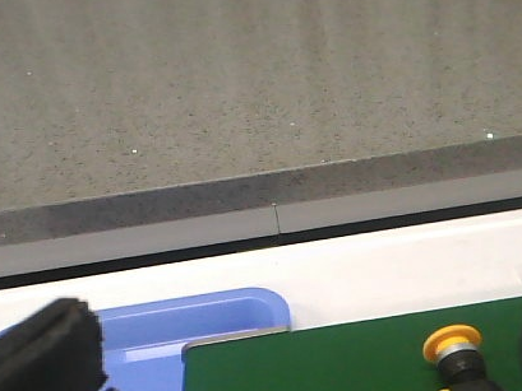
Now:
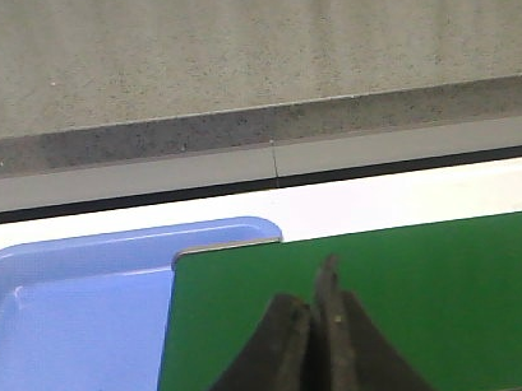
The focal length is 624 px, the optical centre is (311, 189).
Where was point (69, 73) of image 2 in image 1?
[66, 129]
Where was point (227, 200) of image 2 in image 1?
[232, 261]
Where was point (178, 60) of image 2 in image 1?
[176, 113]
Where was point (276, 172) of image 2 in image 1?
[279, 229]
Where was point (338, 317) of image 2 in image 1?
on the gripper
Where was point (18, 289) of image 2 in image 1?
hidden
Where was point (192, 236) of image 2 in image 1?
[199, 311]
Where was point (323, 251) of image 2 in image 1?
[333, 344]
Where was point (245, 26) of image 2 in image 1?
[242, 69]
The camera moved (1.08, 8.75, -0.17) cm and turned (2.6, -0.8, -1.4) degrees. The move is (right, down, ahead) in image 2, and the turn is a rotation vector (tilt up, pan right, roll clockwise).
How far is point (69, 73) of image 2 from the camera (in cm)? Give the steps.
Same point in image 1: (66, 129)
Lens distortion: small
Without the rotation = (66, 129) rotated by (-2.6, 0.8, 1.4) degrees = (78, 152)
Disparity in y = 152 - 73 = 79 px
Pixels from centre = 152 - 189 = -37 px
Depth = (focal length * move down - pixels from centre * move ahead) / disparity = (624 * 8.75 - (-37) * (-0.17)) / 79 = (5460 - 6.29) / 79 = 5453.71 / 79 = 69.0 cm
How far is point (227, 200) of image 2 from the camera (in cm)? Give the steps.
Same point in image 1: (232, 261)
Lens distortion: small
Without the rotation = (232, 261) rotated by (-2.6, 0.8, 1.4) degrees = (238, 288)
Disparity in y = 288 - 200 = 88 px
Pixels from centre = 288 - 189 = 99 px
Depth = (focal length * move down - pixels from centre * move ahead) / disparity = (624 * 8.75 - 99 * (-0.17)) / 88 = (5460 - (-16.83)) / 88 = 5476.83 / 88 = 62.2 cm
